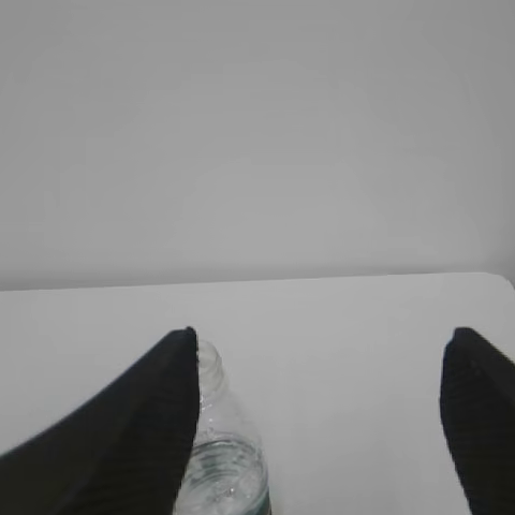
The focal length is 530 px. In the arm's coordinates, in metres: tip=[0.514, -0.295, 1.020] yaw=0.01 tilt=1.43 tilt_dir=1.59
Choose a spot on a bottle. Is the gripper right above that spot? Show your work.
Bottle: pixel (226, 472)
Going straight down, the gripper lands: below the picture
Gap right in the picture ~ -0.048 m
Gap up in the picture ~ 0.076 m
Picture right, in the arm's axes = (cos(yaw), sin(yaw)) = (cos(0.01), sin(0.01)) = (1.000, 0.010)
Picture up, in the arm's axes = (-sin(yaw), cos(yaw)) = (-0.010, 1.000)
Move = gap right * picture right + gap up * picture up = -0.048 * (1.000, 0.010) + 0.076 * (-0.010, 1.000) = (-0.049, 0.076) m
New position = tip + move = (0.514, -0.295) + (-0.049, 0.076) = (0.465, -0.219) m
Distance to move = sqrt((-0.049)**2 + 0.076**2) = 0.090 m
Lined up (within 0.02 m)? 0.090 >= 0.02, so no
